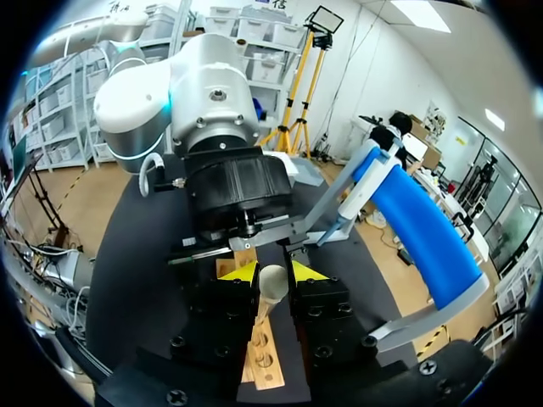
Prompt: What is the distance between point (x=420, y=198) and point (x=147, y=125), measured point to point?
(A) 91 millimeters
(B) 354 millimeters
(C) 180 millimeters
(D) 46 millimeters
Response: B

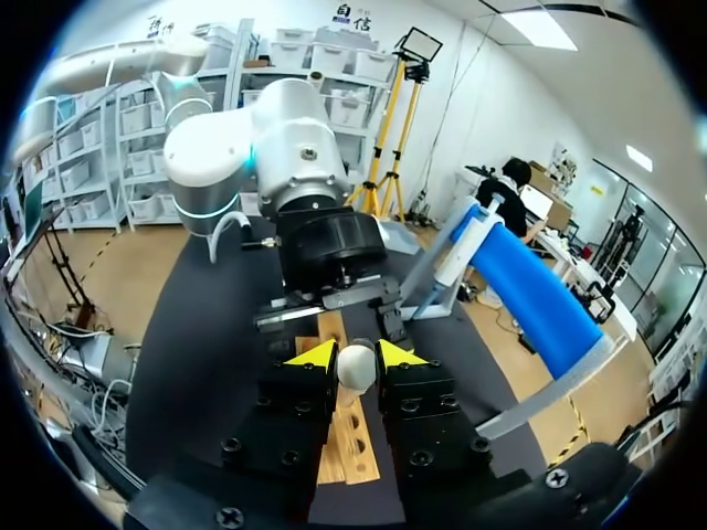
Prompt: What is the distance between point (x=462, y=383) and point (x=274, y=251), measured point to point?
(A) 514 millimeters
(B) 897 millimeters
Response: A

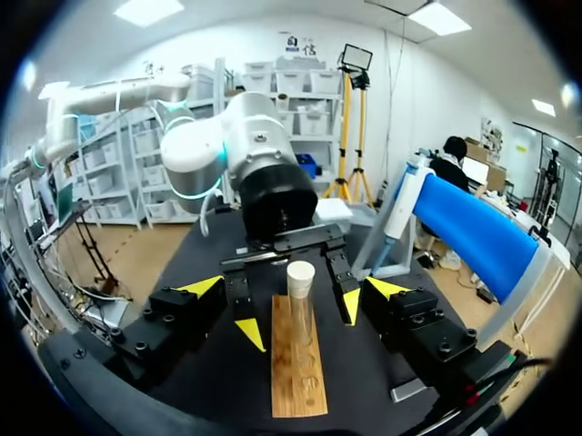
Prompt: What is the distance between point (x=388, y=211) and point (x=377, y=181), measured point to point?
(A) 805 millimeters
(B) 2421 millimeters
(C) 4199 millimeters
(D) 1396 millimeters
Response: B

